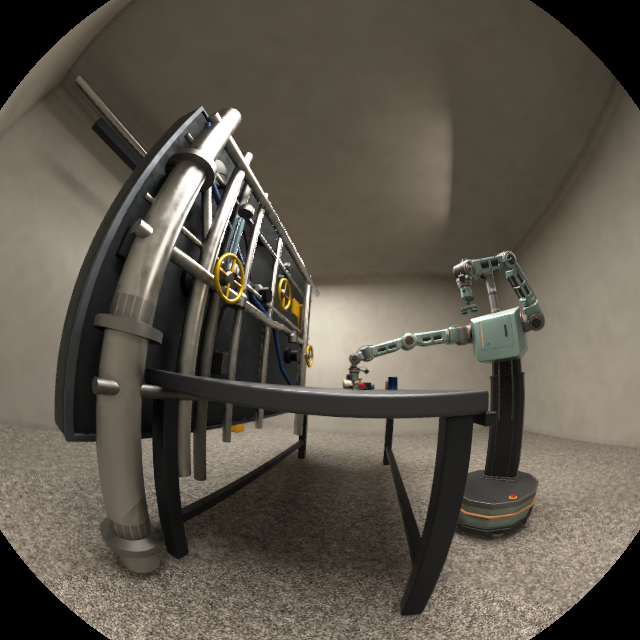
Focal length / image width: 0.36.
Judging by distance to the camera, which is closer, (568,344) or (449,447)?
(449,447)

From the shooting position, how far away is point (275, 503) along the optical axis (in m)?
1.203

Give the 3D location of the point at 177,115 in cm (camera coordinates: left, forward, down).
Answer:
(140.7, 131.2, -201.9)

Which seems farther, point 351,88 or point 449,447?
point 351,88

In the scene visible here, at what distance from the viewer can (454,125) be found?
1363mm

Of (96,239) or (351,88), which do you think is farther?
(351,88)

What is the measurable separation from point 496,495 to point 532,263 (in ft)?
11.603

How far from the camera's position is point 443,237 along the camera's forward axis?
3107 millimetres

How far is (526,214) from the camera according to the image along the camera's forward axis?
212.5 cm

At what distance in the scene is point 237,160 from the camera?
1.087m

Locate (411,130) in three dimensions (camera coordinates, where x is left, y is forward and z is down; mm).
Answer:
(-876, 1558, -1814)

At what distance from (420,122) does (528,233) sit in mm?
2658

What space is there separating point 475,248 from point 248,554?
180.01 inches

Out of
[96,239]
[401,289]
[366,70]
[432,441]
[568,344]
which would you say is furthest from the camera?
[401,289]

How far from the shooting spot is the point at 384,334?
4.242 m

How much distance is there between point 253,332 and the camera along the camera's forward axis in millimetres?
1734

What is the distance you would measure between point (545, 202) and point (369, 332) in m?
3.824

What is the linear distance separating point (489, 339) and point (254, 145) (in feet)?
8.672

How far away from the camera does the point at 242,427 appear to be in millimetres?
3288

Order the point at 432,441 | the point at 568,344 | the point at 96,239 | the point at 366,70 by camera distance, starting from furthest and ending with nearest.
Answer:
the point at 432,441
the point at 568,344
the point at 366,70
the point at 96,239

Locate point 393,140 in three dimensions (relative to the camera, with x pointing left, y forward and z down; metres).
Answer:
(-0.727, 1.716, -1.776)

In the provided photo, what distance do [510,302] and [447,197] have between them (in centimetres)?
247.6

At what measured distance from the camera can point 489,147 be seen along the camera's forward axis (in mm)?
1448
